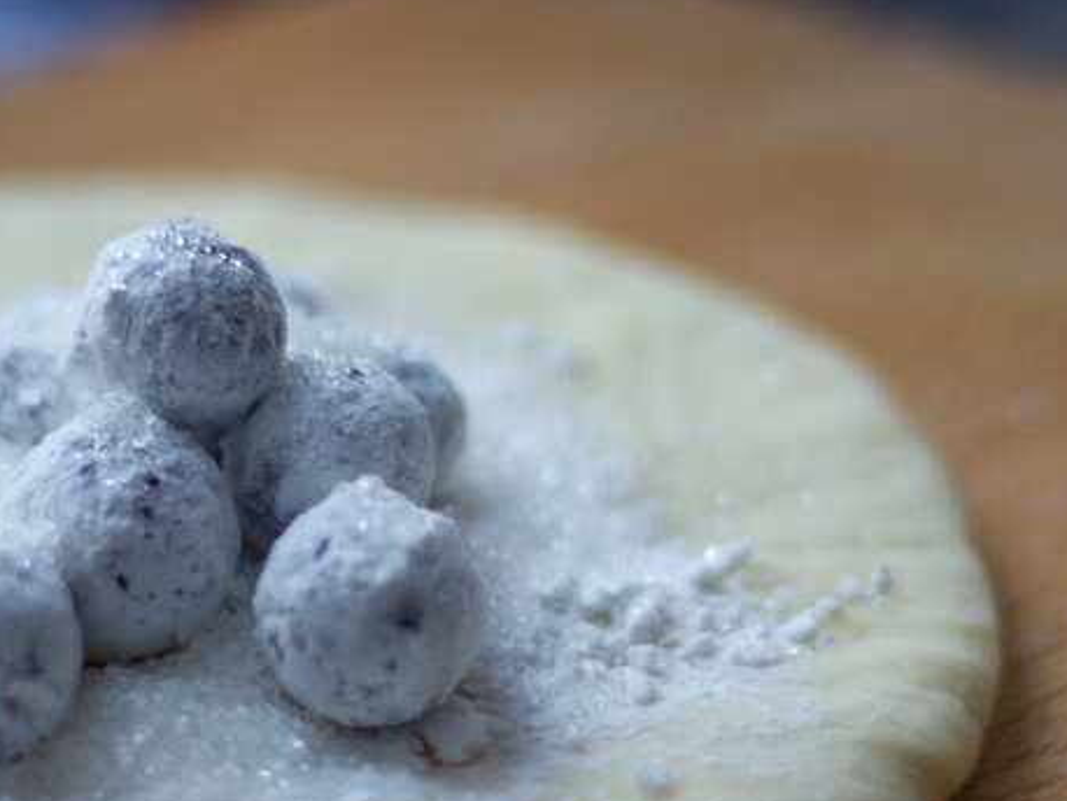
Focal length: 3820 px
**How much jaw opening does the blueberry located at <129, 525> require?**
The real-world width of the blueberry located at <129, 525> is close to 0.6 in.

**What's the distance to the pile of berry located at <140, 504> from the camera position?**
The depth of the pile of berry located at <140, 504> is 9.1 in.

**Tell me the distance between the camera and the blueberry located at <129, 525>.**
Relative to the camera, the blueberry located at <129, 525> sits at a depth of 9.1 in.

